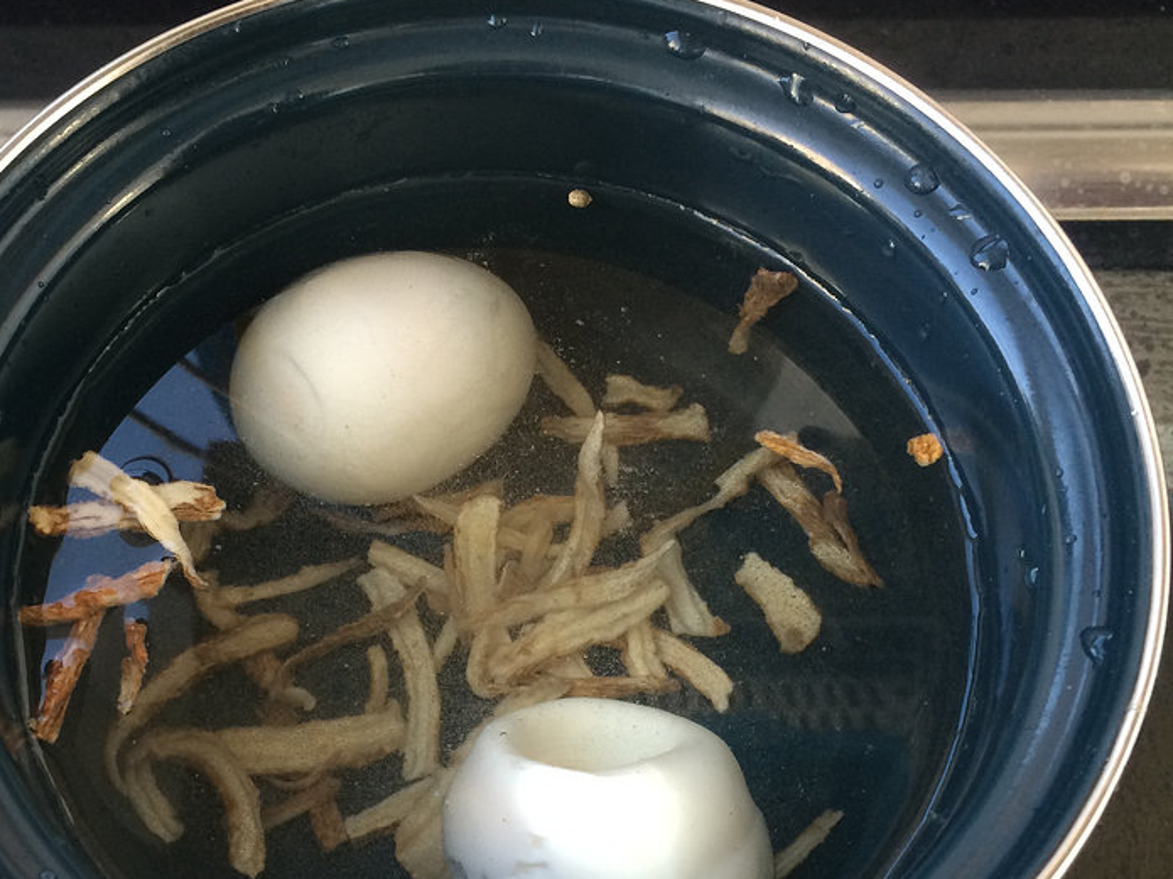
Estimate how far from the lens the dried root slice near (x=412, y=675) is. Report lengths in millimetres. Number only.

323

How far is the peeled white egg near (x=608, y=862) from where the picture was taken? Report lengths in millimetres. Number only.

289

Tell me the distance from the viewpoint to point (x=328, y=591). Report lengths in millimetres. Number only.

329

Compute the depth of the brown dried herb fragment near (x=100, y=594) in camera coordinates. Report lengths in millimetres. Number only.

322

